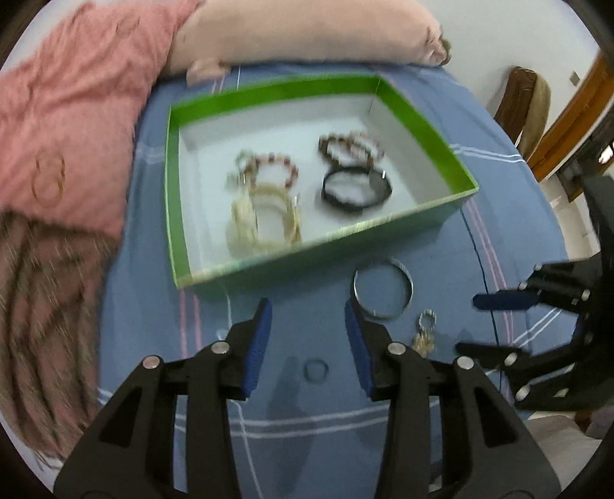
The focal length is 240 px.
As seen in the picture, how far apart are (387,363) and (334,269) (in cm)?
14.9

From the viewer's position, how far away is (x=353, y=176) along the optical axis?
0.26 m

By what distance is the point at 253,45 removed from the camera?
0.31 meters

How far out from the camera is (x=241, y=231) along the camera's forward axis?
19.0 centimetres

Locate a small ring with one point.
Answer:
[315, 370]

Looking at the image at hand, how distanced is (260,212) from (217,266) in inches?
2.75

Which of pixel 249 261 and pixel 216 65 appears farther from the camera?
pixel 216 65

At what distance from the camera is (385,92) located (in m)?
0.26

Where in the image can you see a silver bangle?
(383, 289)

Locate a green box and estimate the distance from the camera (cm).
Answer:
(180,214), 17.9 cm

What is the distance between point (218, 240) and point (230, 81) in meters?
0.32

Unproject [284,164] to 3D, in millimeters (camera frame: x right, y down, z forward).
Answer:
(-25, -93, 260)

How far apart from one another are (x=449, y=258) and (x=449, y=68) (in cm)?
87.2

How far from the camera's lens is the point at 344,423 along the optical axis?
0.538ft

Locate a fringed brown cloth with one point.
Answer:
[42, 299]

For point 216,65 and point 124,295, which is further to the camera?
point 216,65

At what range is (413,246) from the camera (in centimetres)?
23.7

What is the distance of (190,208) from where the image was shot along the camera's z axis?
224 millimetres

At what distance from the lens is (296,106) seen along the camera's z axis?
0.27m

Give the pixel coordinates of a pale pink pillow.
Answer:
[307, 30]

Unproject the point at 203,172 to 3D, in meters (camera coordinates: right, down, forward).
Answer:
(-0.121, -0.085, 0.250)

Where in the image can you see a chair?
[522, 103]

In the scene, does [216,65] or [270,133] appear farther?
[216,65]
